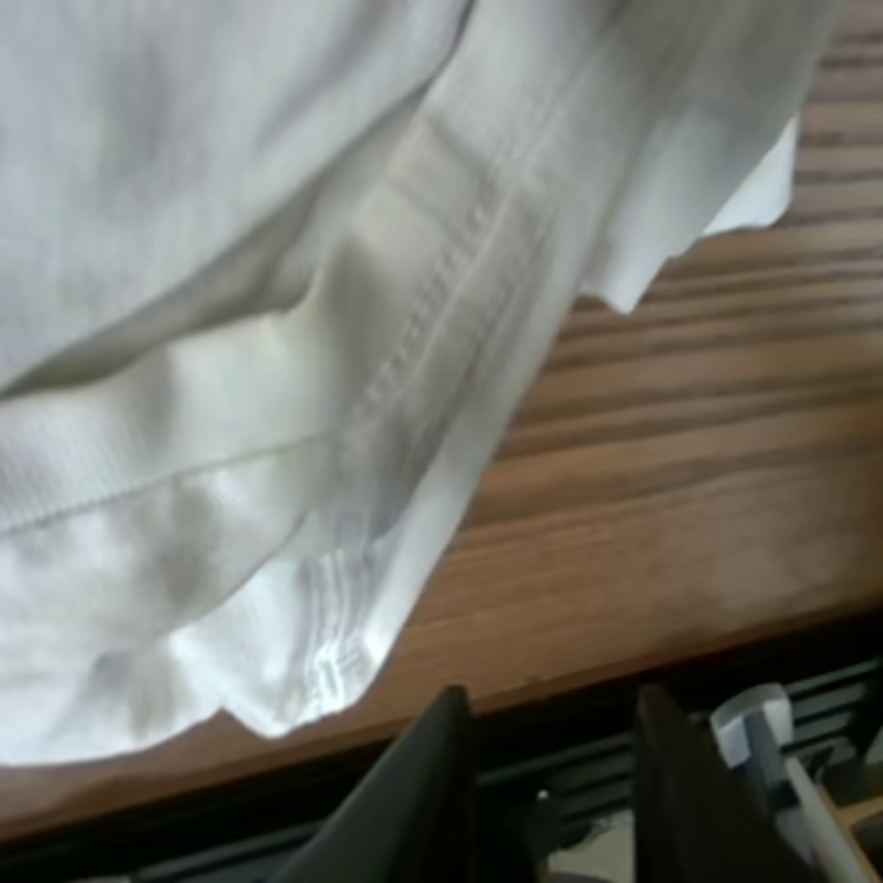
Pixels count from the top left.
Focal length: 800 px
Moving forward 2.5 centimetres along where it's aimed, does the hand stay short of the garment at column 192, row 234?
yes
how do i move the hand so it points straight at the garment at column 192, row 234, left/right and up/down
left 5.2 centimetres, up 4.9 centimetres
